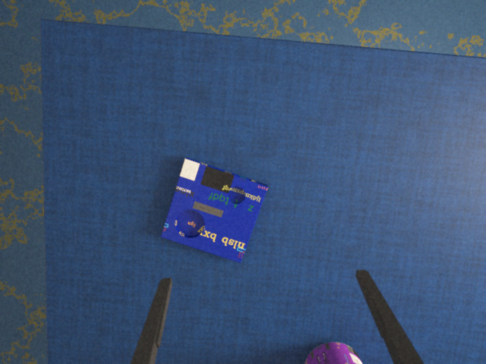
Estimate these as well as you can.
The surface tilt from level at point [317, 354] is 90 degrees.
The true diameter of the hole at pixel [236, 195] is 0.019 m.
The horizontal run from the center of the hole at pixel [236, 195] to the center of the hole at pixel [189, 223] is 0.058 m.
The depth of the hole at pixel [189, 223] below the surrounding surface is 0.007 m.
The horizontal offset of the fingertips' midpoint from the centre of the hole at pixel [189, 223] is 0.075 m.
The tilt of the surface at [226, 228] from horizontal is 0 degrees.
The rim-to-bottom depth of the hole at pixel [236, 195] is 0.005 m.
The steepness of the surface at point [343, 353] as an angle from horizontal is 90 degrees.
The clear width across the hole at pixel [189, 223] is 0.031 m.
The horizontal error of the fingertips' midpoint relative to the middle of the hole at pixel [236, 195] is 0.019 m.
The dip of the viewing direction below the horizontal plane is 80 degrees.
